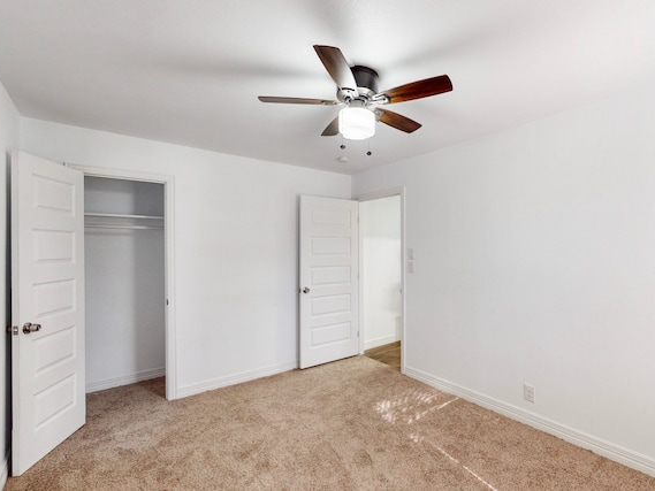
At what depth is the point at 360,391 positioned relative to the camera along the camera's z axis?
3.29 m

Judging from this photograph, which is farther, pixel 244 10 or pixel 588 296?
pixel 588 296

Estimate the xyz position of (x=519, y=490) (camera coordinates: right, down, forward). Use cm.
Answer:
(112, 142, 193)

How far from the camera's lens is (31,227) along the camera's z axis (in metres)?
2.26

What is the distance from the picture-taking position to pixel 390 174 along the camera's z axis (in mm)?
3879

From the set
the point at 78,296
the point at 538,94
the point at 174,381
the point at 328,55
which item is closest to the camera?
the point at 328,55

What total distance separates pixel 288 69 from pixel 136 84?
0.97 meters

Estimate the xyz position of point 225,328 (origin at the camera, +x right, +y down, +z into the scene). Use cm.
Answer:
(-106, 86, 350)

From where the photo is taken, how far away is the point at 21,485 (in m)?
2.05

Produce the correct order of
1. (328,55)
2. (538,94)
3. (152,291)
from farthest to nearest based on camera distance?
(152,291) → (538,94) → (328,55)

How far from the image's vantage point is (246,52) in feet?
5.64

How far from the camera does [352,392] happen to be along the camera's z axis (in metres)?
3.27

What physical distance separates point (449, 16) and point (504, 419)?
2889 mm

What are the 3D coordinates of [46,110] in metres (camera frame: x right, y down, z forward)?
(-2.03, -0.97, 2.46)

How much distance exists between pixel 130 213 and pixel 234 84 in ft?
7.58

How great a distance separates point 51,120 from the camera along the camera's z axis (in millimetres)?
2639

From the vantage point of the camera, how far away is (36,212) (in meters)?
2.29

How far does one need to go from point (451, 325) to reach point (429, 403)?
73cm

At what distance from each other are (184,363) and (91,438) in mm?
870

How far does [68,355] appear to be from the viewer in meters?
2.56

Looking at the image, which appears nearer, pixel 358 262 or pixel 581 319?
pixel 581 319

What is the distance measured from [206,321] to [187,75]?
2289 mm

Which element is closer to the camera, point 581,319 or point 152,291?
point 581,319
